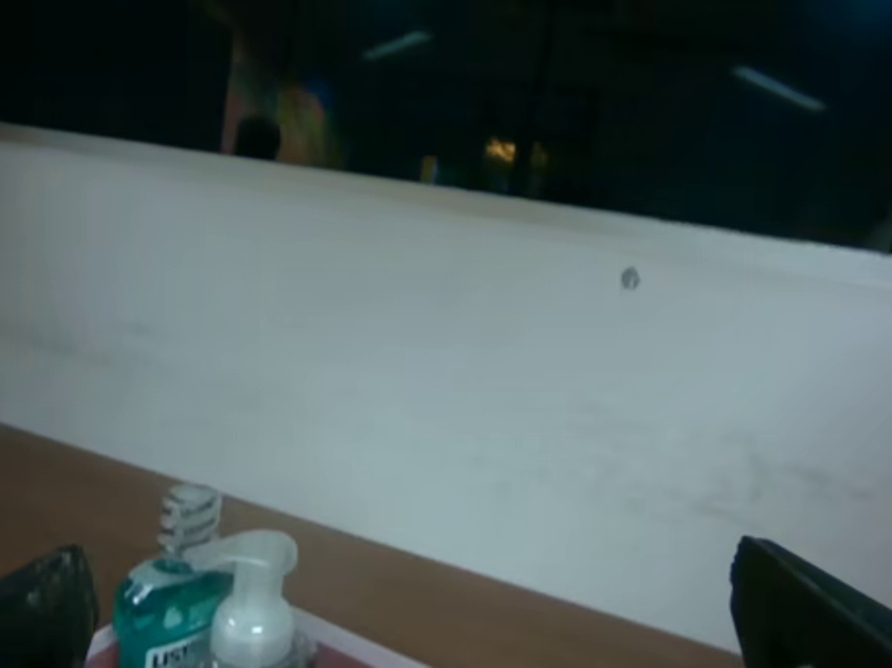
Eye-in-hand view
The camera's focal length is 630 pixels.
[request] how much further forward from the gripper tips to the green mouthwash bottle @ (168,595)
[reply] 0.181 m.
